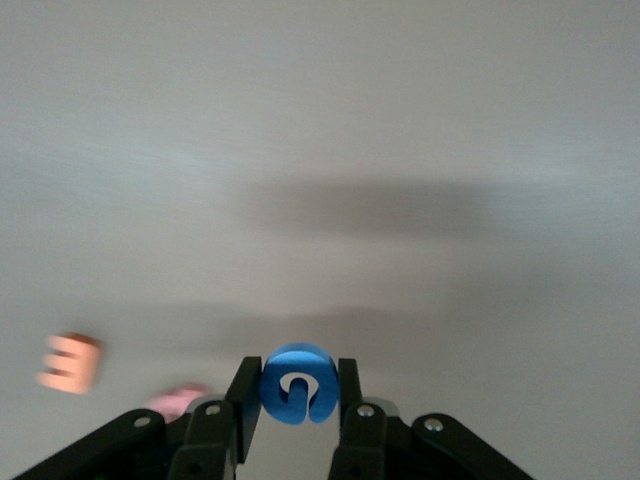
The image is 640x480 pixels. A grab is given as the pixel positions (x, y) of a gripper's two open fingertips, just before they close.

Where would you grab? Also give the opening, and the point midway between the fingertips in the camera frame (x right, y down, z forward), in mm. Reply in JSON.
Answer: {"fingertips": [[56, 411], [97, 310]], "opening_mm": 68, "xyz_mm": [-144, 69, 224]}

